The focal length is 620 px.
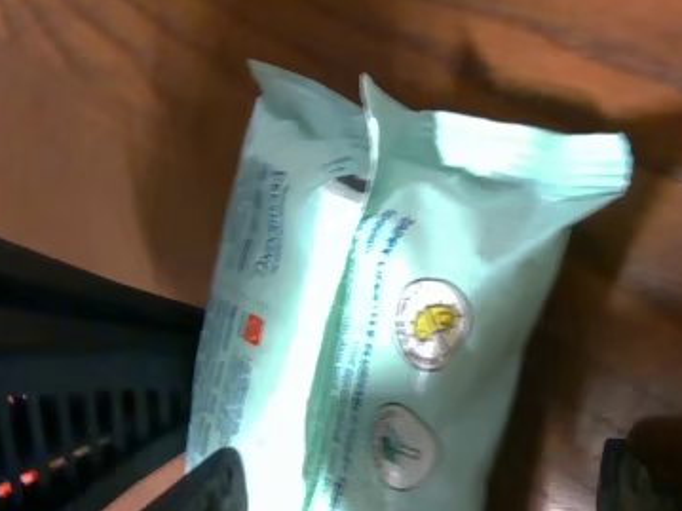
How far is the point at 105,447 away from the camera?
0.414 feet

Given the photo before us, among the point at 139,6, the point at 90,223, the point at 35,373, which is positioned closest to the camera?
the point at 35,373

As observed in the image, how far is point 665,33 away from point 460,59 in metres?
0.04

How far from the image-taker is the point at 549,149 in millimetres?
90

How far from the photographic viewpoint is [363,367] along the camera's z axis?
0.317 ft

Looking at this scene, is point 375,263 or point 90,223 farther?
point 90,223

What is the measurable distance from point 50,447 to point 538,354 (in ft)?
0.29

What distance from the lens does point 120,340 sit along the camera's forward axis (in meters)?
0.12

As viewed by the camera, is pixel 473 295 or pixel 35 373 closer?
pixel 473 295

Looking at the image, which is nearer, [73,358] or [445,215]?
[445,215]

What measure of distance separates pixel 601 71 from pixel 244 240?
0.230 feet

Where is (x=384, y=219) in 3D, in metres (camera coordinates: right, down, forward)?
(0.007, -0.005, 0.095)

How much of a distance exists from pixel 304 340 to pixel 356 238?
21 millimetres

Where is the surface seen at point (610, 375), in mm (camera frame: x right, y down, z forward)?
(42, 19, 91)

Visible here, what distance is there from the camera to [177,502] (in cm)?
7.7

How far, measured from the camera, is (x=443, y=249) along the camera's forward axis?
0.09m

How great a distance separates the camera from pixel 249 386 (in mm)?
116

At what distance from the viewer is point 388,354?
0.10 metres

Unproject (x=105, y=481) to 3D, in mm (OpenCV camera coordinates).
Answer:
(-47, 46, 129)

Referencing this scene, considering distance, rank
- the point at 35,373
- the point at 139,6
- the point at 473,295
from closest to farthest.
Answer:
the point at 473,295
the point at 35,373
the point at 139,6

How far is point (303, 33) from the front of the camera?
0.481 ft

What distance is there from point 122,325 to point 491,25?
9.2 cm
